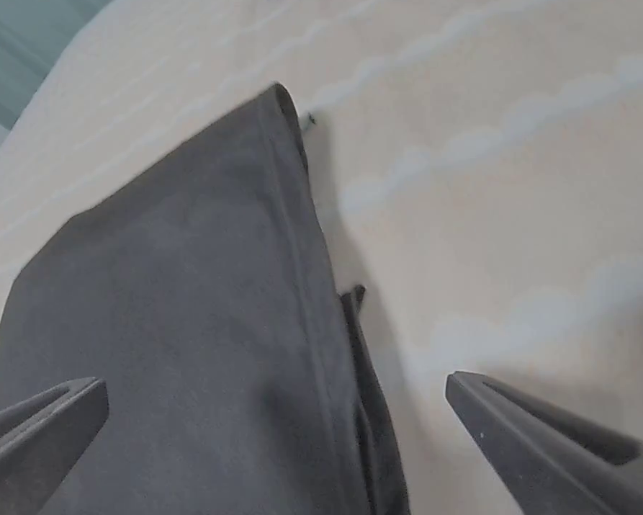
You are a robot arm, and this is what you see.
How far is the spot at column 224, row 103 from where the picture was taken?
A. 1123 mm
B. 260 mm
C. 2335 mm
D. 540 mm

B. 260 mm

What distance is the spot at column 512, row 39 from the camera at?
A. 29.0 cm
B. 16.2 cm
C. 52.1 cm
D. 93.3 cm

B. 16.2 cm

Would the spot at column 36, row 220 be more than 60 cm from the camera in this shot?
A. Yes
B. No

B. No

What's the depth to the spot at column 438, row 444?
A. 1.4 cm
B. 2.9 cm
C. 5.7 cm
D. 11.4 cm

D. 11.4 cm

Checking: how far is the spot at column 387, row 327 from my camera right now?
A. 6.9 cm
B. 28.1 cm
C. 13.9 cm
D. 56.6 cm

C. 13.9 cm

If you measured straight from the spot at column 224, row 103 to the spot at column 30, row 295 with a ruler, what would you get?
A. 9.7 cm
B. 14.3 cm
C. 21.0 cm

C. 21.0 cm

